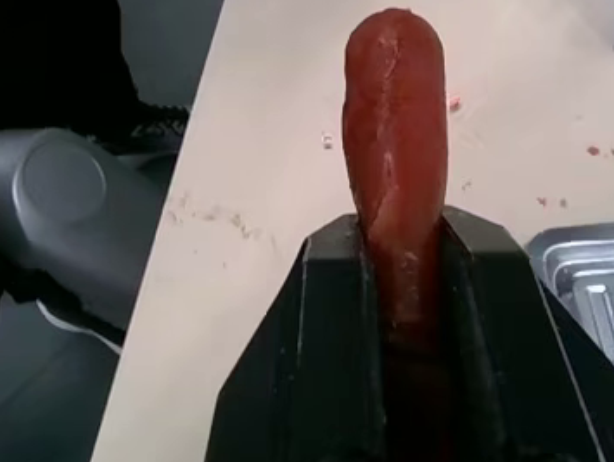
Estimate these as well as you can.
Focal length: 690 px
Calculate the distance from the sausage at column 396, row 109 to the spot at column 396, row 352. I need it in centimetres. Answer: My estimate is 3.0 centimetres.
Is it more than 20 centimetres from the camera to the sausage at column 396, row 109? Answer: No.
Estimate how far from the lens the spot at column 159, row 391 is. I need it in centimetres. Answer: I'd estimate 24.3 centimetres.
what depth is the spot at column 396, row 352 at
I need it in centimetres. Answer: Close to 8.1 centimetres.
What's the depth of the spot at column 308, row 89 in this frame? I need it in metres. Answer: Maybe 0.306 metres.
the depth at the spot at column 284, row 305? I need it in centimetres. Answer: I'd estimate 7.6 centimetres.
